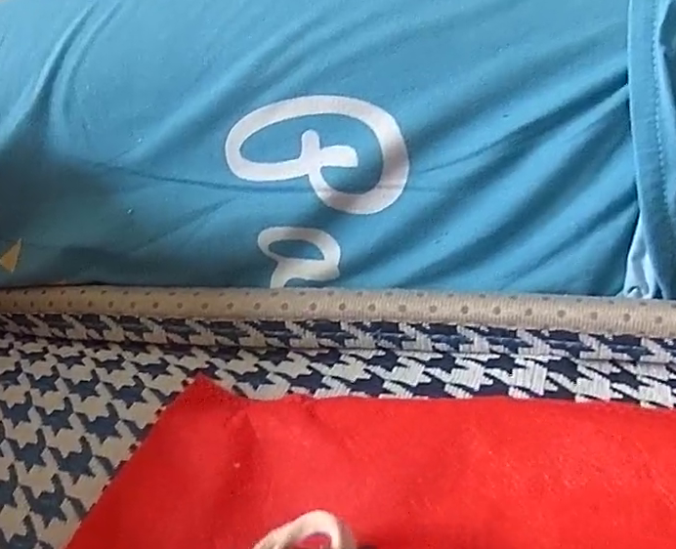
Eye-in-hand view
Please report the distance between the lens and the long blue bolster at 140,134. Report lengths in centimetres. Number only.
33.9
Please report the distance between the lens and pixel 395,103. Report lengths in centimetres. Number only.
30.5
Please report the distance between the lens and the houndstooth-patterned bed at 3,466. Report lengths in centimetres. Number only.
26.5
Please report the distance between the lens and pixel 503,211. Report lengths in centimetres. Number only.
30.0
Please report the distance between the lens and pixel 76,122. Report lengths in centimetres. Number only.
34.6
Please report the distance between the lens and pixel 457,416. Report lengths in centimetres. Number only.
22.0
